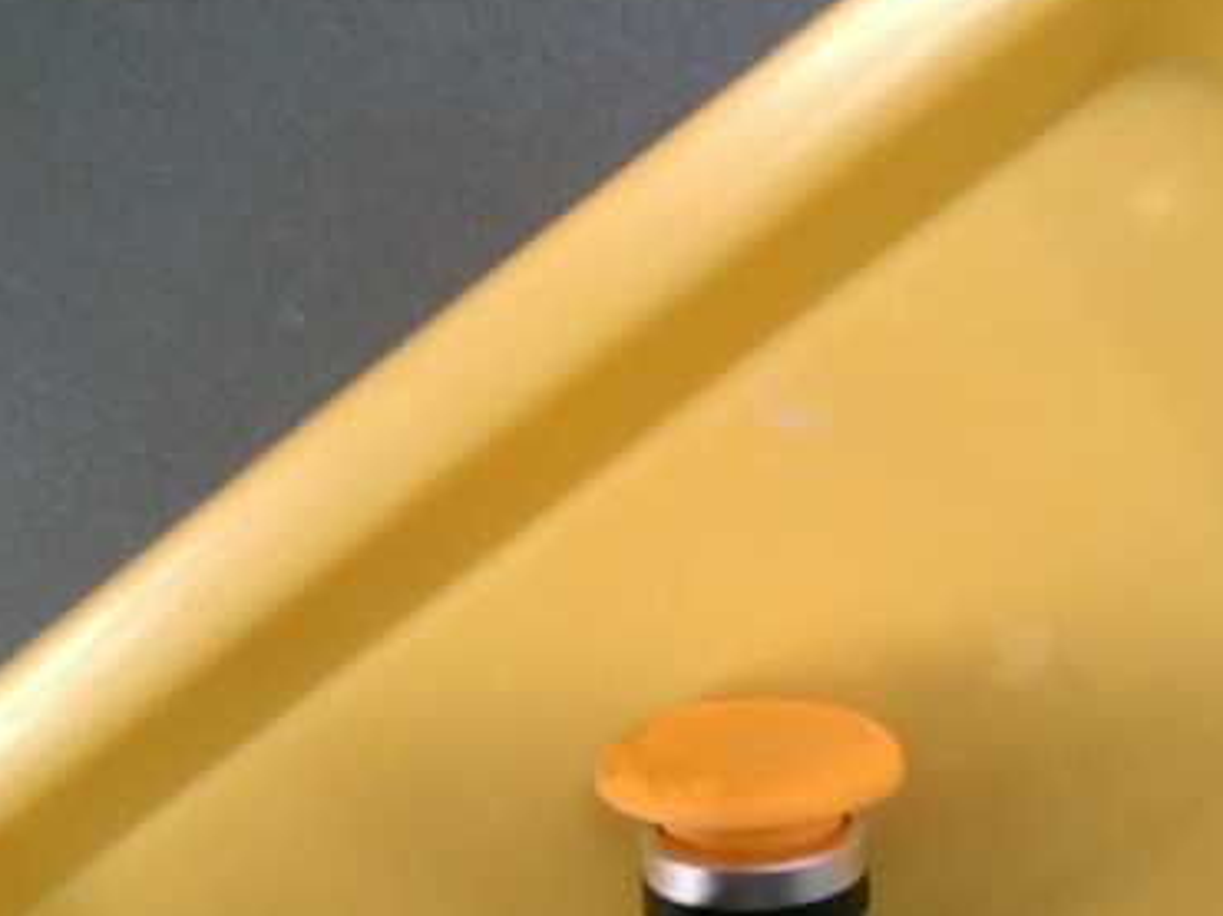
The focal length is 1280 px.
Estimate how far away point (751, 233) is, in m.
0.145
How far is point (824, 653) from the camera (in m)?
0.181
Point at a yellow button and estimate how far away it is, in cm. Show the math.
Pixel: (748, 778)
Endpoints: (596, 780), (900, 780)
Apparent size = 900 - 596 = 304 px
Physical size ~ 3.7 cm
Depth = focal length * physical size / apparent size = 1280 * 3.7 / 304 = 15.6 cm
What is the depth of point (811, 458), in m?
0.175
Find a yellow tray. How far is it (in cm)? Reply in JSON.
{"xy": [1188, 372], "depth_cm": 17.3}
